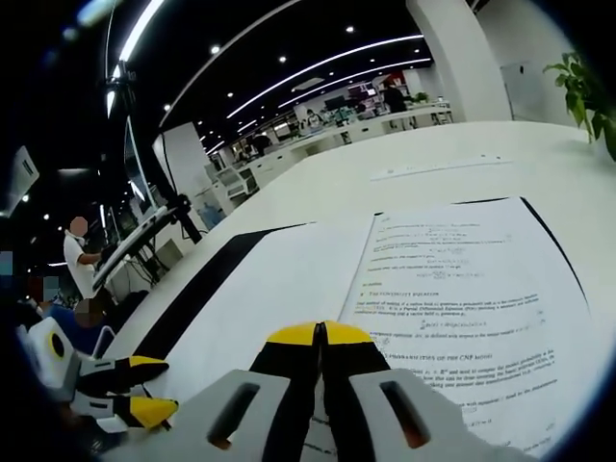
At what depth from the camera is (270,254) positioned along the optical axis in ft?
0.861

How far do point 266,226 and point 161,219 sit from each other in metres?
0.252

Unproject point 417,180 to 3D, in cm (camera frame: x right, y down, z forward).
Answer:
(16.4, -9.0, 29.3)

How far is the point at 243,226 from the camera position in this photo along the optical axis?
43.2 centimetres

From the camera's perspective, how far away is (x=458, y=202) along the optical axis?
198 millimetres

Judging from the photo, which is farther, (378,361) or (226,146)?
(226,146)

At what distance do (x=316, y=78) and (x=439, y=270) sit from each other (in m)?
6.594

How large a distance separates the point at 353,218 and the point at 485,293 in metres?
0.179

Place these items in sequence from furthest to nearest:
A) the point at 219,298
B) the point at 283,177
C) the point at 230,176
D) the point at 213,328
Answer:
the point at 230,176 → the point at 283,177 → the point at 219,298 → the point at 213,328

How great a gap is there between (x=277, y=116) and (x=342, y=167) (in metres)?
5.793

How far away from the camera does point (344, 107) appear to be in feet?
14.908

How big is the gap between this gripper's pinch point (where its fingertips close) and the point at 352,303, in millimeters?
30

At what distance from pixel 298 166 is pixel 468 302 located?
32.44 inches

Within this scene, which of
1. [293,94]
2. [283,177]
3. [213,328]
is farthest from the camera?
[293,94]

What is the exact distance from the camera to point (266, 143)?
438.3 centimetres

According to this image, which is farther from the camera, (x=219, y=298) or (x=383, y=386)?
(x=219, y=298)

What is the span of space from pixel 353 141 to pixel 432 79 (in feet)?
17.123

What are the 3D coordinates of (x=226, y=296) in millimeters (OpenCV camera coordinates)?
(-107, 73, 219)

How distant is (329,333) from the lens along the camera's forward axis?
0.297 feet

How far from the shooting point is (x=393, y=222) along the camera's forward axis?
0.669 feet

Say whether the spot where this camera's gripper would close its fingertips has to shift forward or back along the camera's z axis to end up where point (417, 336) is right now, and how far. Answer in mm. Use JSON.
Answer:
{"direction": "back", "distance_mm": 29}

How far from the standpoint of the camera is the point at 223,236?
43.5cm

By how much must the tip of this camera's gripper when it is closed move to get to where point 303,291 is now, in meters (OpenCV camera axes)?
(-0.015, -0.013, 0.050)

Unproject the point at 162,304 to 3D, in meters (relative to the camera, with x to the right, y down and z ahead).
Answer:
(-0.276, 0.124, 0.273)

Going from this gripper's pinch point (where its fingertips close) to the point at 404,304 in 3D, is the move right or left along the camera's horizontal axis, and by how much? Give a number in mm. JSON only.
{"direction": "right", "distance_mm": 54}

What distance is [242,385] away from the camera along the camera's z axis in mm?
49

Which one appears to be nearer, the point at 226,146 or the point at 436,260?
the point at 436,260
